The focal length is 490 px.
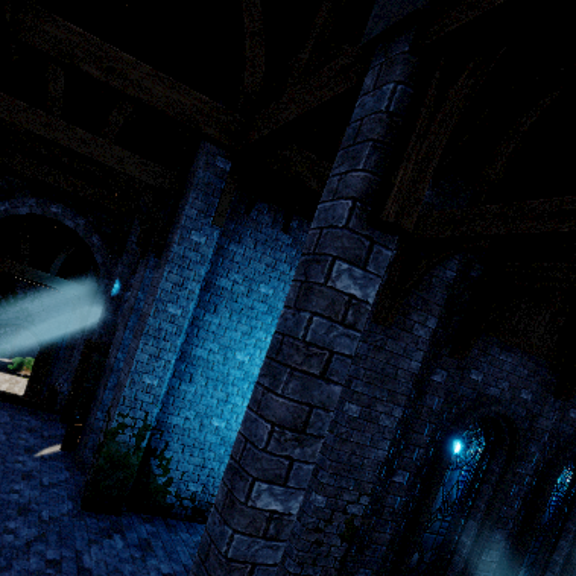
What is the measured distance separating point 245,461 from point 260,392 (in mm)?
510

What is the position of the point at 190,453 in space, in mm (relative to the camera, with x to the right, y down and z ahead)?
(-2125, 3630, 10069)

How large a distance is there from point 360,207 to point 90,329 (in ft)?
50.7

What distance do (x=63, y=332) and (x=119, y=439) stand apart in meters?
18.3

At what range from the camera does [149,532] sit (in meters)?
9.00

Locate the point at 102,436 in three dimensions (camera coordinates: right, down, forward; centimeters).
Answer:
(-379, 305, 925)

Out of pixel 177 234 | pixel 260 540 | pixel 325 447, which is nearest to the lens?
pixel 260 540

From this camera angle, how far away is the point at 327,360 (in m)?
3.44

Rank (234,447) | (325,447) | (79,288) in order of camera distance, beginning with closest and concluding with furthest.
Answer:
1. (234,447)
2. (325,447)
3. (79,288)

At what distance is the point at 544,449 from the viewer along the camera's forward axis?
34.4 feet

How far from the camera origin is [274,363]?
3526 mm

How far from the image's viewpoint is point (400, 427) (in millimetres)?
8728

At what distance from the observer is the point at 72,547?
7439 millimetres

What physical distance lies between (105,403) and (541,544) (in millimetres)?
10646

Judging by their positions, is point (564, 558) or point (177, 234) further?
point (564, 558)

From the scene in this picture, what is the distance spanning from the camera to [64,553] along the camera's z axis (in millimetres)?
7194

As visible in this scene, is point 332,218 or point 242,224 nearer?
point 332,218

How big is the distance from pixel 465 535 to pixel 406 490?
84.9 inches

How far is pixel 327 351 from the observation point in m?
3.44

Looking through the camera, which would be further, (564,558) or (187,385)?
(564,558)

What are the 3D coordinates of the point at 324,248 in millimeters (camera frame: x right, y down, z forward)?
(236, -254, 3513)

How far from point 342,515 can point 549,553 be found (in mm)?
6752

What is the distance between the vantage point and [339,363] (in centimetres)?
349
